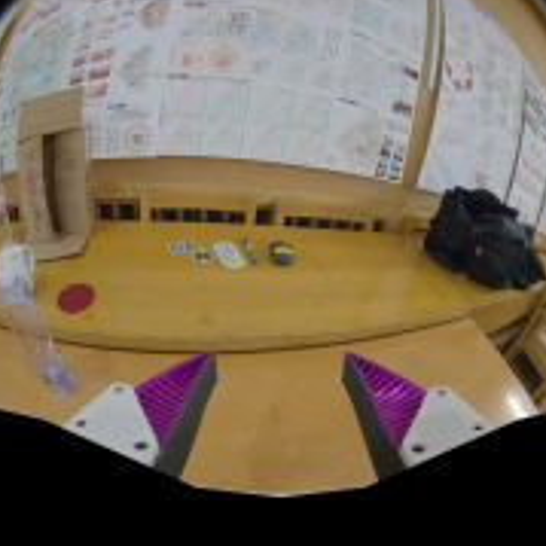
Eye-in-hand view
Q: From where the camera stands, is the posters at (245, 38) or the spot at pixel (456, 199) closer?
A: the posters at (245, 38)
Q: Estimate depth: the table at (245, 297). (in cm)
A: about 52.5 centimeters
Q: i need the depth for the spot at pixel (318, 361)
(in cm)
A: about 47.6 centimeters
Q: Between the spot at pixel (480, 379) and the spot at pixel (147, 123), how much farther out is the latter? (in cm)
A: about 15.7 centimeters
Q: At what distance from the camera does the spot at pixel (254, 370) appear? (in cm)
A: about 44.1 centimeters
Q: Measure how far the spot at pixel (172, 157) and the spot at pixel (147, 123) are from each other. (in cm)
A: about 12.9 centimeters
Q: what is distance of the spot at pixel (172, 157) to the camera
(in cm)
A: about 68.0 centimeters
